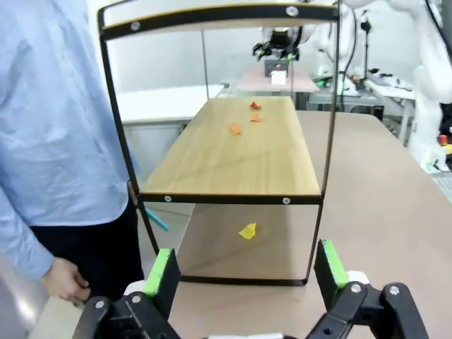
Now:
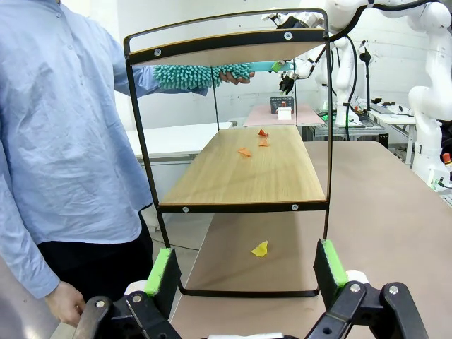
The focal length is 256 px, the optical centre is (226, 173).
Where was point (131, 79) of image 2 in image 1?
[105, 57]
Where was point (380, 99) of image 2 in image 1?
[377, 70]
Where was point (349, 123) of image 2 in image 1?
[345, 92]
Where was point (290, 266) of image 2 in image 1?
[279, 251]
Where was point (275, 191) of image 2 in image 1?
[266, 180]
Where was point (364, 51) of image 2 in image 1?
[365, 20]
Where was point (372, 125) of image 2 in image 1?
[368, 95]
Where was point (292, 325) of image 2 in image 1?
[280, 317]
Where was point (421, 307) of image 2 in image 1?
hidden
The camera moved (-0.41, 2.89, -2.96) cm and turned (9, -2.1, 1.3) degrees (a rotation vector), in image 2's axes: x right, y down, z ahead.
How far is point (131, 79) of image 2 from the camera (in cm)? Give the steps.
Same point in image 1: (105, 57)
Lens distortion: too large to triangulate
Depth by eye ≈ 25.1 cm
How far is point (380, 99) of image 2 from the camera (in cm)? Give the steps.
Same point in image 1: (377, 70)
Lens distortion: too large to triangulate
Depth by eye ≈ 246.4 cm
